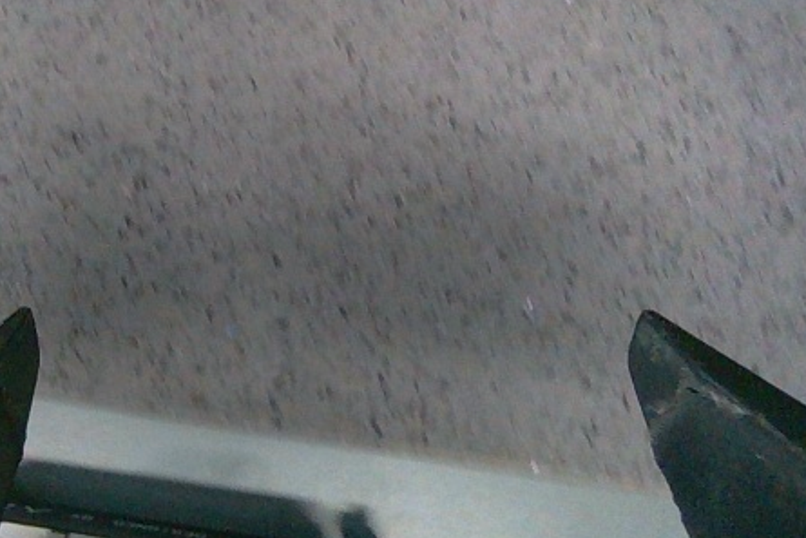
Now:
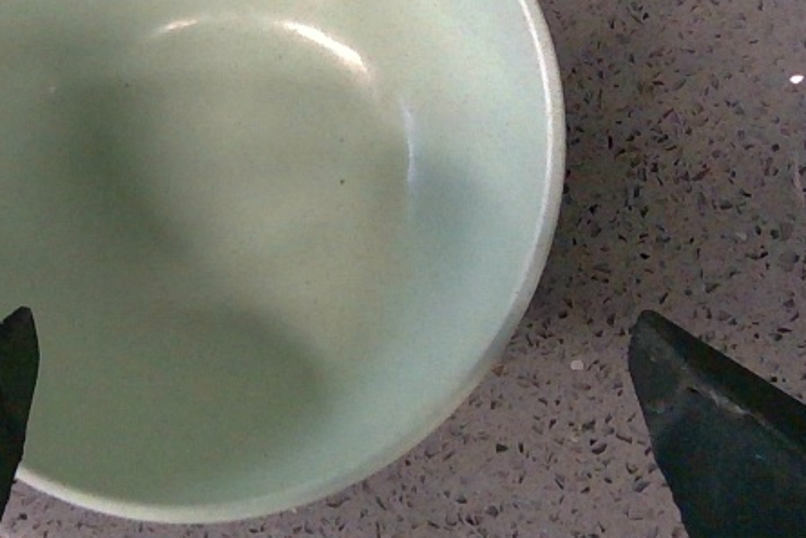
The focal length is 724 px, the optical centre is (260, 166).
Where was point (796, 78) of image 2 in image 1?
out of view
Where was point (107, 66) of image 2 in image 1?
out of view
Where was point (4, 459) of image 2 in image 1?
on the gripper
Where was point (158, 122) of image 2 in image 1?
out of view
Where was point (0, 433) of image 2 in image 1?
on the gripper
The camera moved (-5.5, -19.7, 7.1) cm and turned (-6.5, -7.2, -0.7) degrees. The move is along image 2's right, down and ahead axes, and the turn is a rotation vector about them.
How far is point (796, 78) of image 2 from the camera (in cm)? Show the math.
In image 1: out of view, so can't triangulate
Depth ≈ 16.6 cm
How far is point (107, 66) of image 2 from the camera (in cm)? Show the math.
In image 1: out of view, so can't triangulate
Depth ≈ 18.8 cm
